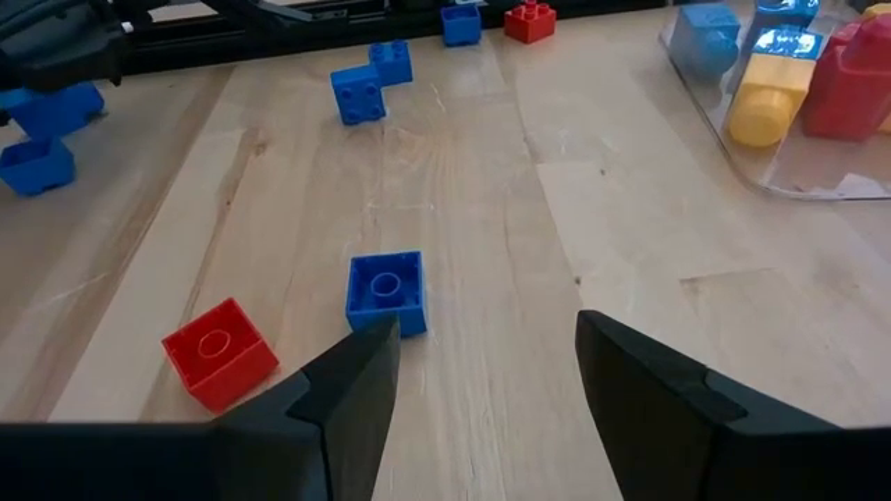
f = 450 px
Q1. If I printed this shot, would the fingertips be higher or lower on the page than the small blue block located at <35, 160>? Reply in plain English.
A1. In the shot, the fingertips appear lower than the small blue block located at <35, 160>.

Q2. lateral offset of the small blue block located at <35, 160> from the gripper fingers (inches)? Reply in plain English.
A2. The left-right offset of the small blue block located at <35, 160> with respect to the end effector is 11.0 inches left.

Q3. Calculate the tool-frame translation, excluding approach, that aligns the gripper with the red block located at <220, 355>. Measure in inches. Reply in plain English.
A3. Getting the TCP in line with the red block located at <220, 355> takes 4.0 inches left and 1.8 inches down.

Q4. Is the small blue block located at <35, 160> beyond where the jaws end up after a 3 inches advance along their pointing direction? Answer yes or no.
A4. yes

